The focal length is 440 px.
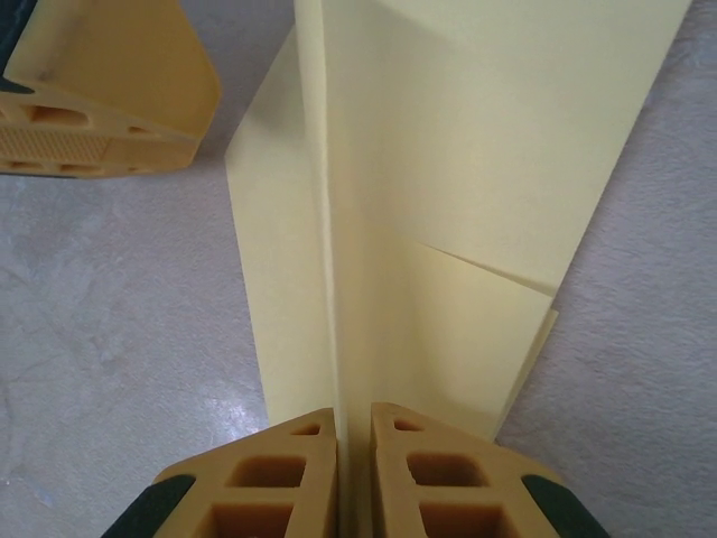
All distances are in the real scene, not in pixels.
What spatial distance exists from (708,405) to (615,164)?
4.9 centimetres

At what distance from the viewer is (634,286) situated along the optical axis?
0.281 feet

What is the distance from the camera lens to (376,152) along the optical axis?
109 millimetres

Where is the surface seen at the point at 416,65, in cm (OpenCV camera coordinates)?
(1.5, -5.1, 11.1)

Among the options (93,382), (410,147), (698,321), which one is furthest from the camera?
(93,382)

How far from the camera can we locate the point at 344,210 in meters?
0.109

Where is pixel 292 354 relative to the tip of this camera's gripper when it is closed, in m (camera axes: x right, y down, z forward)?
(-0.016, -0.012, 0.014)

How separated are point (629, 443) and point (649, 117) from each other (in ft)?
0.216

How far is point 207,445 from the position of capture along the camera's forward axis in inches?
4.34

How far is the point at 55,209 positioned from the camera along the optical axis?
0.152 m

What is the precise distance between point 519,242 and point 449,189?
0.77 inches

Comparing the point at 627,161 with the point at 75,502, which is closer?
the point at 627,161

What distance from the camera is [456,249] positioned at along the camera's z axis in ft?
0.322

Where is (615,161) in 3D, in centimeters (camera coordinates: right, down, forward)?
(5.4, -2.2, 9.1)

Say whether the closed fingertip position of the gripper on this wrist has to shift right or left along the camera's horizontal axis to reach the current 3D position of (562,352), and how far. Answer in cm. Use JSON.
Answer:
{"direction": "right", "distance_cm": 4.1}

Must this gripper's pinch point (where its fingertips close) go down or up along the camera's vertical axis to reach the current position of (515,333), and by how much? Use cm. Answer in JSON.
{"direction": "up", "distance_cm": 2.0}

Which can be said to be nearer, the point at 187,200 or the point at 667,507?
the point at 667,507

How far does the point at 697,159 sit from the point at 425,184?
0.178ft

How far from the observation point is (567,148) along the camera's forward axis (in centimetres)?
9.4

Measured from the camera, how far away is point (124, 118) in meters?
0.078

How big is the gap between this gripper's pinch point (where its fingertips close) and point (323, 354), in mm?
19

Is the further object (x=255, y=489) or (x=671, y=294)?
(x=671, y=294)

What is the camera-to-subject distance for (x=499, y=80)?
0.102 meters

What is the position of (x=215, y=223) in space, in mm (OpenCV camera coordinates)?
(-40, -12, 125)

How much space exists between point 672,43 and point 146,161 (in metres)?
0.123

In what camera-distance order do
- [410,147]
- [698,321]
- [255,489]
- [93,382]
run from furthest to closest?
[93,382] → [410,147] → [698,321] → [255,489]

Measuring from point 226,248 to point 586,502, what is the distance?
10.1 centimetres
